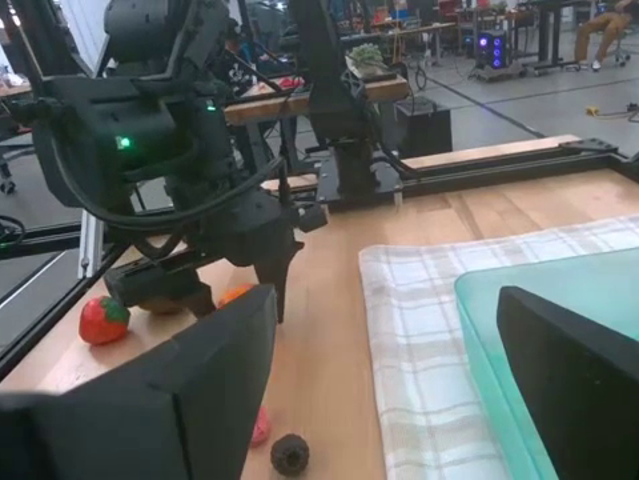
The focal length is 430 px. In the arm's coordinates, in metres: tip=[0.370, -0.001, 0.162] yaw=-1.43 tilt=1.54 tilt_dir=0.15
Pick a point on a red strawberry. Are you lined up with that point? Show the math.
Red strawberry: at (105, 315)
Spot straight below the gripper: below the image
Error right in the image ~ -0.266 m
Error up in the image ~ 0.250 m
Image right, in the arm's axes = (cos(yaw), sin(yaw)) = (cos(-1.43), sin(-1.43)) = (0.140, -0.990)
Image up, in the arm's axes = (-sin(yaw), cos(yaw)) = (0.990, 0.140)
Move = error right * image right + error up * image up = -0.266 * (0.140, -0.990) + 0.250 * (0.990, 0.140) = (0.210, 0.298) m
Target = tip + move = (0.370, -0.001) + (0.210, 0.298) = (0.580, 0.297) m
Length of the move = sqrt(0.210**2 + 0.298**2) = 0.365 m
Lined up (within 0.02 m)? 0.365 >= 0.02, so no
